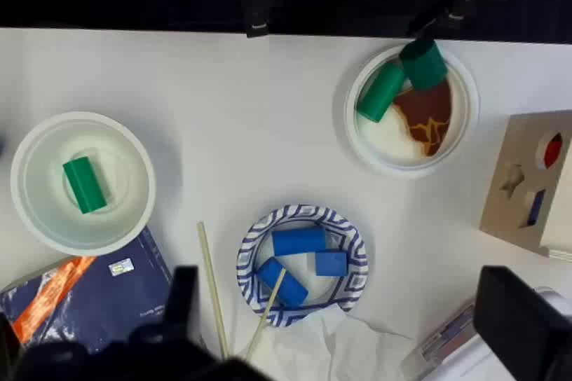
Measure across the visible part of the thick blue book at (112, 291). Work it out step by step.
Actual size ≈ 18.1 cm
Edges: (15, 333), (167, 268)
Size in pixels = √((167 - 15)² + (333 - 268)²) = 165 px
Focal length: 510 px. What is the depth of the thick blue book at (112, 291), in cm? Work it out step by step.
Depth = focal length · actual size / size in pixels = 510 · 18.1 / 165 = 55.9 cm
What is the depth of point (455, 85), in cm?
58.7
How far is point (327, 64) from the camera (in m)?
0.586
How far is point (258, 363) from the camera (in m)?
0.653
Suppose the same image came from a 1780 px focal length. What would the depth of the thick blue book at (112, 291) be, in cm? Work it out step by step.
Depth = focal length · actual size / size in pixels = 1780 · 18.1 / 165 = 195.3 cm
